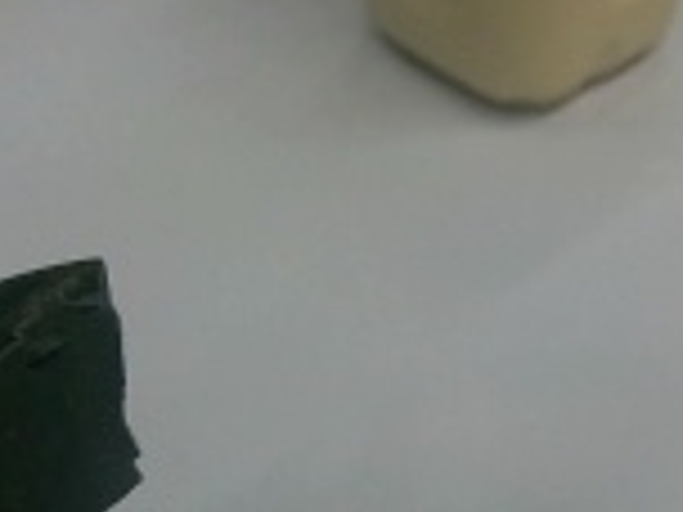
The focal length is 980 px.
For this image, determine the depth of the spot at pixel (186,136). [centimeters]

About 30.0 centimeters.

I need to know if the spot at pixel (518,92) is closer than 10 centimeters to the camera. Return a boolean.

False

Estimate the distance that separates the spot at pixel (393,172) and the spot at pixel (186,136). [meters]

About 0.063 meters.

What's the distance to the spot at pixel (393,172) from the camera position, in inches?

About 11.1 inches.

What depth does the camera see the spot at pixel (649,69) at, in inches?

About 12.2 inches.

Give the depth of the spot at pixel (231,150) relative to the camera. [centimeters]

About 29.4 centimeters.

